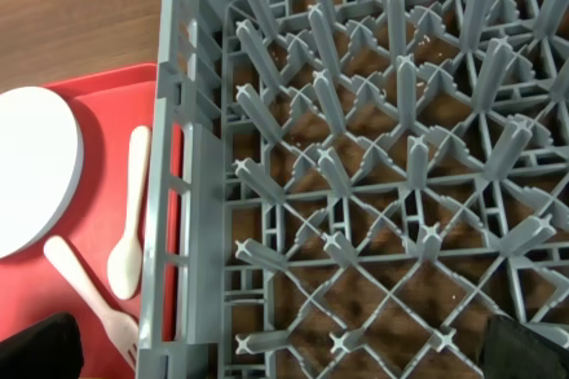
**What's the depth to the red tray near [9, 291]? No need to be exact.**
0.39 m

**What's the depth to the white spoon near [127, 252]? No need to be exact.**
0.36 m

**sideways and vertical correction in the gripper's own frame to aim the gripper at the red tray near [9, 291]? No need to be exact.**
0.26 m to the left; 0.19 m down

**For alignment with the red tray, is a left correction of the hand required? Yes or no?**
yes

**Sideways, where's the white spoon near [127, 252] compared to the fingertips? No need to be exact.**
0.13 m to the left

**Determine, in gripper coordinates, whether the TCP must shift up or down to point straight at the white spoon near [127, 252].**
down

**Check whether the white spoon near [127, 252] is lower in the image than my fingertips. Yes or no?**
no

